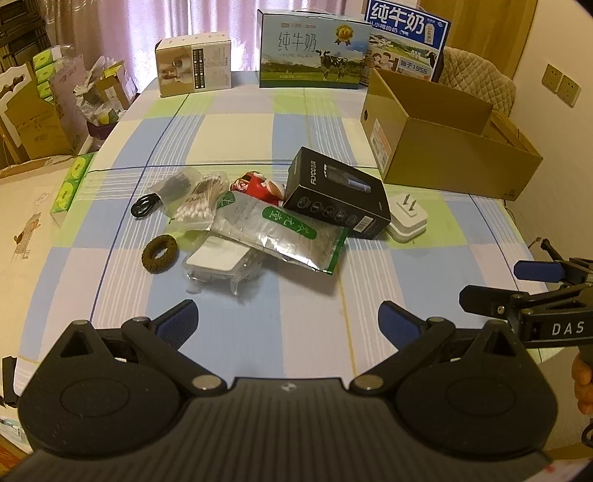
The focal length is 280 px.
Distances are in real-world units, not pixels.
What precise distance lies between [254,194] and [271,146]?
0.617ft

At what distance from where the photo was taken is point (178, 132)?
1.582ft

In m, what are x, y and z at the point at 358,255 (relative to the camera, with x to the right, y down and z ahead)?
(0.086, 0.024, 0.338)

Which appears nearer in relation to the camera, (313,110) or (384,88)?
(384,88)

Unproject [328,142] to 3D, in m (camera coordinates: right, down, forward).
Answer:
(0.072, -0.174, 0.491)

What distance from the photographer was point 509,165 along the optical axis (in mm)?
374

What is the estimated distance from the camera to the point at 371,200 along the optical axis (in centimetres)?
33.0

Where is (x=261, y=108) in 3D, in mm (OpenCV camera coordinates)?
(-59, -278, 555)

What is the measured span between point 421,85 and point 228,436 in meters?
0.627

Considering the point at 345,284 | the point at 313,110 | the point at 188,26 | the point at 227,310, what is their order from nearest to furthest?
the point at 227,310, the point at 345,284, the point at 313,110, the point at 188,26

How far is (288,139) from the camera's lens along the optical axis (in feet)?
1.593

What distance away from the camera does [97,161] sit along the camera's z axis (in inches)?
16.45

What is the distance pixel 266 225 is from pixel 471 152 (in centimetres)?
35.0

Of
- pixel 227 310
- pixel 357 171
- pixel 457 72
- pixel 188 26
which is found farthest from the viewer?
pixel 188 26

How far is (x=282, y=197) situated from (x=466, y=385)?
0.296 meters

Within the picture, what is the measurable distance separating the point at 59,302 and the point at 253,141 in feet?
1.333

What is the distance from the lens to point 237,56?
1.334 m

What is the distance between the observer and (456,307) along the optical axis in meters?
0.296

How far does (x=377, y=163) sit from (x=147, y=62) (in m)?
1.539

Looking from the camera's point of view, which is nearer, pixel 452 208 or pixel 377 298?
pixel 377 298

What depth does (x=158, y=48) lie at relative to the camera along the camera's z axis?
48.2 cm

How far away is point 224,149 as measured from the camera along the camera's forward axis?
1.489 ft

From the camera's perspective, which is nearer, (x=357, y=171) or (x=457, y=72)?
(x=357, y=171)
